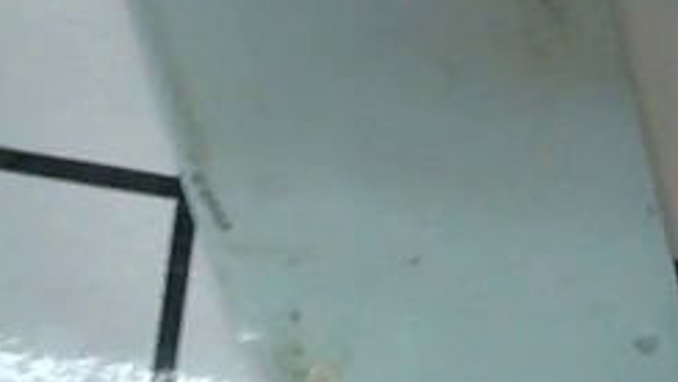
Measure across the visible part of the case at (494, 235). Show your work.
Actual size ≈ 6.2 cm
Opposite edges: (229, 303), (655, 195)
Size in pixels = sqrt((655 - 229)^2 + (303 - 195)^2) = 439 px
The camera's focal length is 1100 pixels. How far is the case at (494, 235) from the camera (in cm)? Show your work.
Depth = focal length * actual size / size in pixels = 1100 * 6.2 / 439 = 15.5 cm
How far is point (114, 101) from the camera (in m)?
0.173
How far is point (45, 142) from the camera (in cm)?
17.4
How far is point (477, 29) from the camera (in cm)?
14.7
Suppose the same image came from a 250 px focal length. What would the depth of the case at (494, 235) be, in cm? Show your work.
Depth = focal length * actual size / size in pixels = 250 * 6.2 / 439 = 3.5 cm
